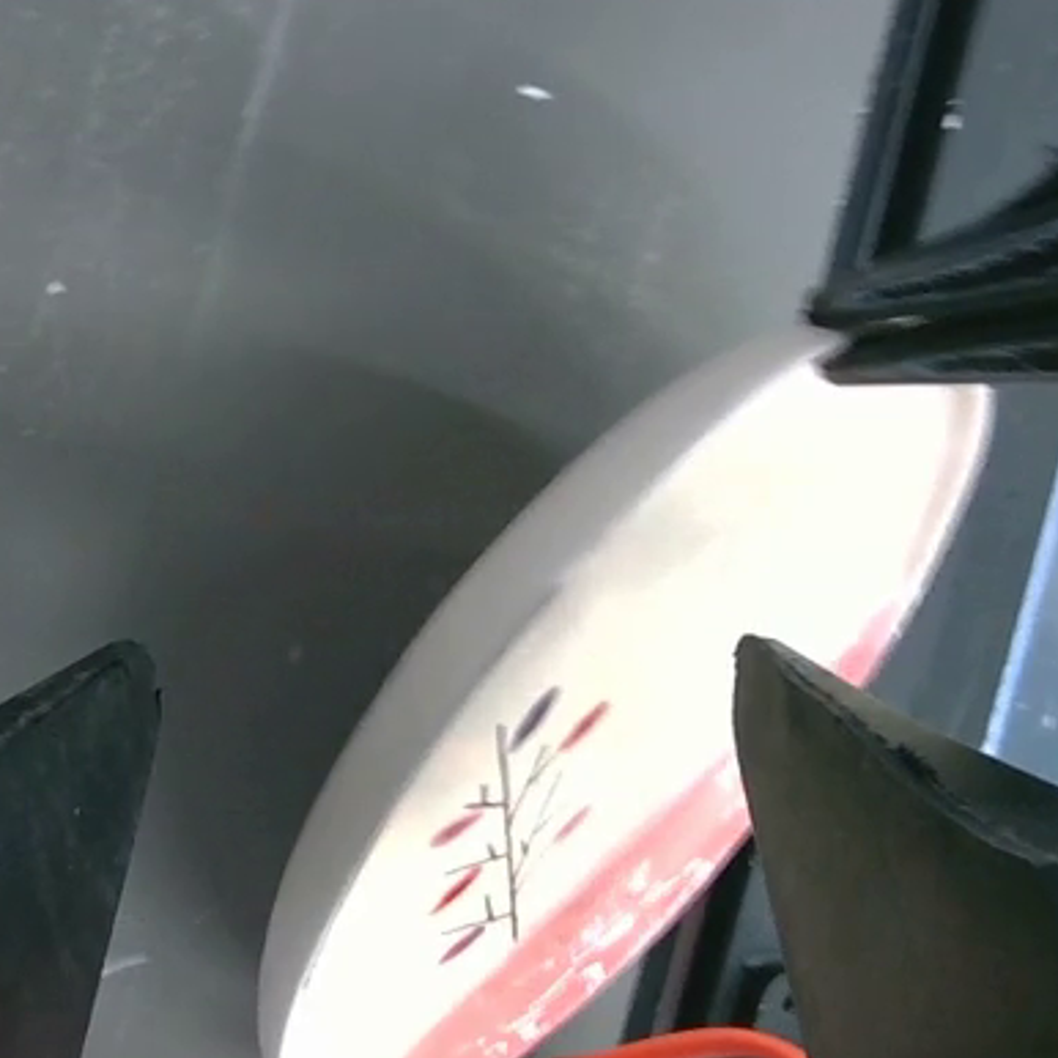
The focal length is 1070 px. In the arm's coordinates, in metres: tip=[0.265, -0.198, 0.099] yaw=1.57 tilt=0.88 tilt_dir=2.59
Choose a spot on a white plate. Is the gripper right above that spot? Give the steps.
White plate: pixel (549, 623)
Where the gripper would land: (429, 663)
Error right in the picture ≈ 0.017 m
Error up in the picture ≈ 0.004 m
Picture right, in the arm's axes = (cos(yaw), sin(yaw)) = (cos(1.57), sin(1.57)) = (0.001, 1.000)
Picture up, in the arm's axes = (-sin(yaw), cos(yaw)) = (-1.000, 0.001)
Move = error right · picture right + error up · picture up = 0.017 · (0.001, 1.000) + 0.004 · (-1.000, 0.001) = (-0.004, 0.017) m
Target = tip + move = (0.265, -0.198) + (-0.004, 0.017) = (0.261, -0.181) m
Distance to move = √((-0.004)² + 0.017²) = 0.017 m
Lined up (within 0.02 m)? 0.017 < 0.02, so yes
